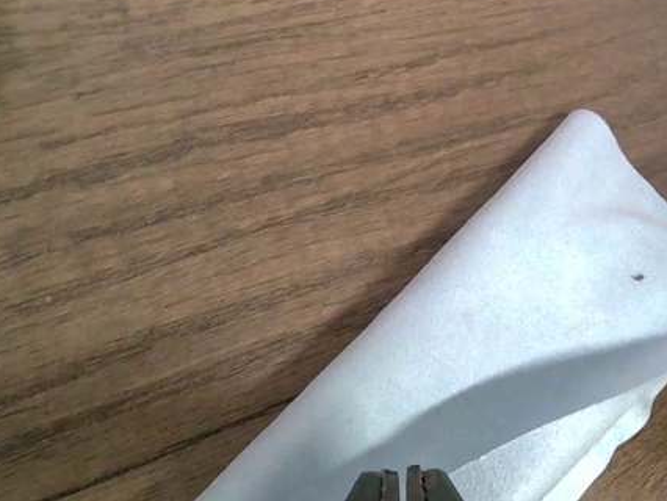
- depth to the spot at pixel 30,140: 5 inches
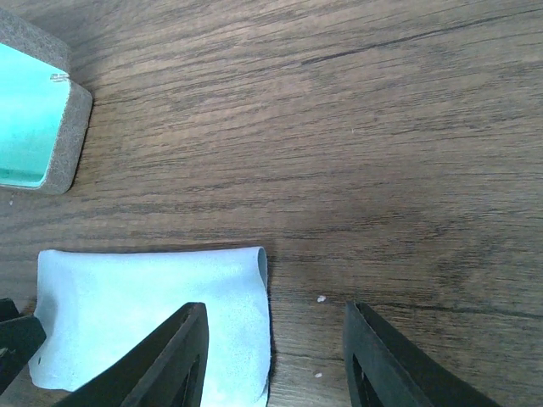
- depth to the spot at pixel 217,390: 5 inches
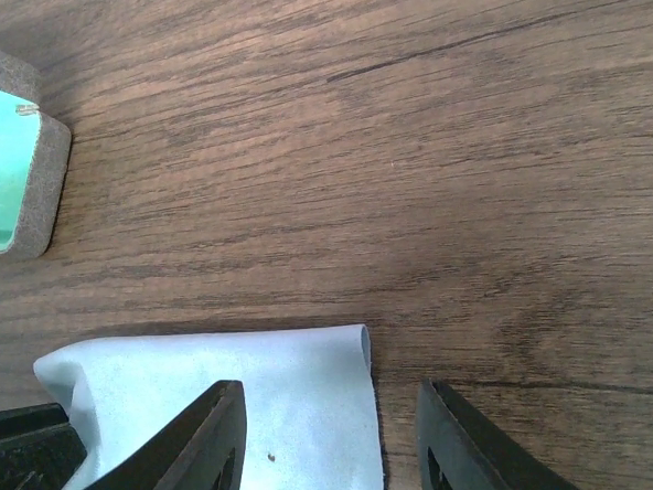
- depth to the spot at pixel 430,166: 5 inches
